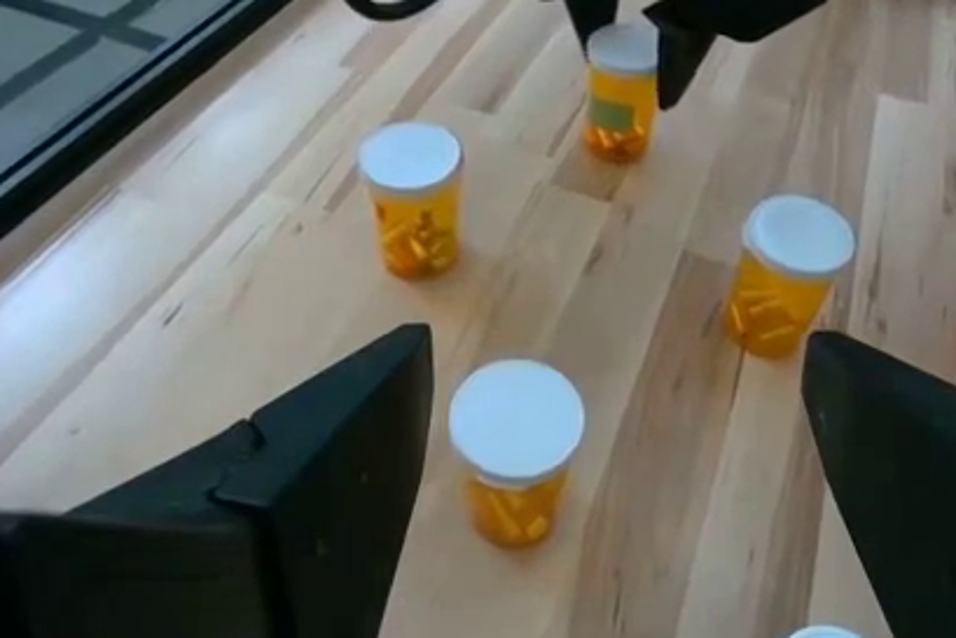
- Sweeping sideways from the photo's centre, which direction gets you to the unlabeled orange pill bottle at (798, 232) before you hit the edge, left or right?
- right
- Tallying items from right to left across the image, does the white cap at (517, 417) get tallied before the unlabeled orange pill bottle at (798, 232)?
- no
- Rotate this image 180 degrees: would the white cap at (517, 417) then appear higher than the translucent orange pill bottle at (412, 150)?
- yes
- If the picture were mirrored top-to-bottom, would the translucent orange pill bottle at (412, 150) then sit nearer the bottom edge than the white cap at (517, 417)?
- yes
